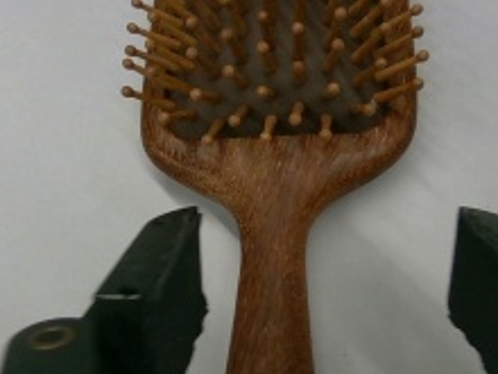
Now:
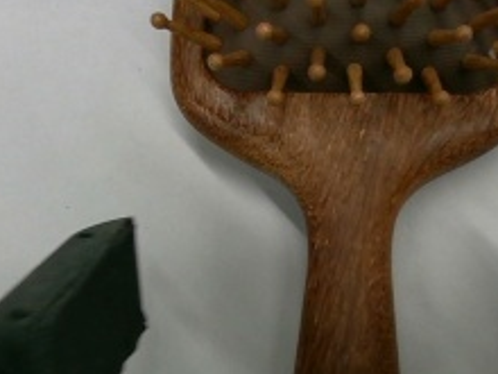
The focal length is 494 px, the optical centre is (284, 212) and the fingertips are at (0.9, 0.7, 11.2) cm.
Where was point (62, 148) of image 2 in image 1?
[62, 191]
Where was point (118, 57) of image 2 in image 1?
[105, 122]
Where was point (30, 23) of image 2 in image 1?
[39, 99]
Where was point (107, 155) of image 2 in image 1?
[96, 195]
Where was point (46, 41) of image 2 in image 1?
[51, 112]
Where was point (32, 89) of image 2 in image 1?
[40, 148]
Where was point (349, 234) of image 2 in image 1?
[268, 239]
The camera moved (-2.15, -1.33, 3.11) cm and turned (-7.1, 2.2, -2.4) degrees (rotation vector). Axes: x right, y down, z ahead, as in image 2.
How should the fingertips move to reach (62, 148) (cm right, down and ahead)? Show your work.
Match in image 1: (62, 191)
Lens distortion: small
Corrected for the turn = (62, 191) rotated by (7.1, -2.2, 2.4) degrees = (38, 118)
Parallax in y = 118 - 148 = -30 px
Pixels from centre = 118 - 212 = -94 px
Depth = (focal length * move down - pixels from centre * move ahead) / parallax = (494 * (-1.33) - (-94) * 3.11) / (-30) = (-657.02 - (-292.34)) / (-30) = -364.68 / (-30) = 12.2 cm
Right of the camera = (x - centre x) * depth / focal length = (62 - 284) * 12.2 / 494 = -5.5 cm
Down from the camera = (y - centre y) * depth / focal length = (148 - 212) * 12.2 / 494 = -1.6 cm
Offset = (right, down, depth) - fingertips = (-5.5, -1.6, 12.2) - (0.9, 0.7, 11.2) = (-6.4, -2.3, 1.0) cm
Would closing now pinch that exact spot? no
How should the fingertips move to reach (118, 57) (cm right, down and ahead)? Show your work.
Match in image 1: (105, 122)
Lens distortion: small
Corrected for the turn = (105, 122) rotated by (7.1, -2.2, 2.4) degrees = (82, 47)
Parallax in x = 82 - 118 = -36 px
Pixels from centre = 82 - 284 = -202 px
Depth = (focal length * move right - pixels from centre * move ahead) / parallax = (494 * (-2.15) - (-202) * 3.11) / (-36) = (-1062.1 - (-628.22)) / (-36) = -433.88 / (-36) = 12.1 cm
Right of the camera = (x - centre x) * depth / focal length = (118 - 284) * 12.1 / 494 = -4.1 cm
Down from the camera = (y - centre y) * depth / focal length = (57 - 212) * 12.1 / 494 = -3.8 cm
Offset = (right, down, depth) - fingertips = (-4.1, -3.8, 12.1) - (0.9, 0.7, 11.2) = (-5.0, -4.5, 0.9) cm
Would closing now pinch that exact spot? no
